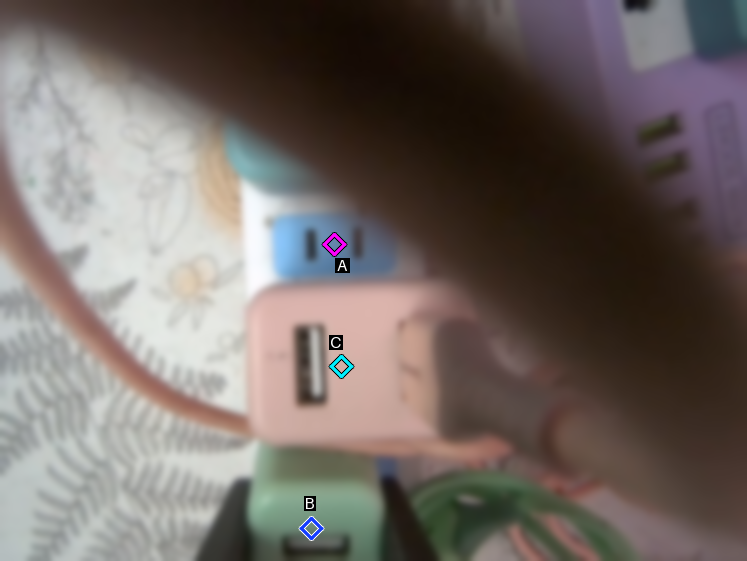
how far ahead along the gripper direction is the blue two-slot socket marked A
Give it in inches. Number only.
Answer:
1.7
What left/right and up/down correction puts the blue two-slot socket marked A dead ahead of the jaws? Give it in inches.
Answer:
0.2 to the right / 1.5 up
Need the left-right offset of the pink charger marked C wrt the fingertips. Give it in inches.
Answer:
0.2 to the right
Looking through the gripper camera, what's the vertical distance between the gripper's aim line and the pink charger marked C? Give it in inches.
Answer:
1.6 up
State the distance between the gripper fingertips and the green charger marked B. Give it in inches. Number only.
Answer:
0.8
